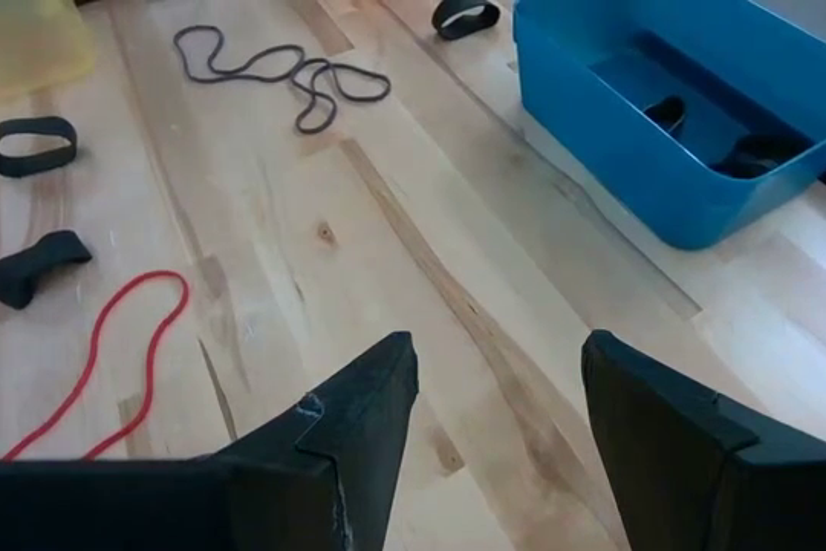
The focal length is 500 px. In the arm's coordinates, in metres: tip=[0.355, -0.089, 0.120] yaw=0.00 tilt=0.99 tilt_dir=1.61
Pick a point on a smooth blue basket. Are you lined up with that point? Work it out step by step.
Smooth blue basket: at (617, 54)
Going straight down, the gripper lands at: (502, 489)
Error right in the picture ≈ 0.101 m
Error up in the picture ≈ 0.303 m
Picture right, in the arm's axes = (cos(yaw), sin(yaw)) = (cos(0.00), sin(0.00)) = (1.000, 0.000)
Picture up, in the arm's axes = (-sin(yaw), cos(yaw)) = (0.000, 1.000)
Move = error right × picture right + error up × picture up = 0.101 × (1.000, 0.000) + 0.303 × (0.000, 1.000) = (0.101, 0.303) m
Target = tip + move = (0.355, -0.089) + (0.101, 0.303) = (0.456, 0.214) m
Distance to move = √(0.101² + 0.303²) = 0.319 m
Lined up (within 0.02 m)? 0.319 ≥ 0.02, so no
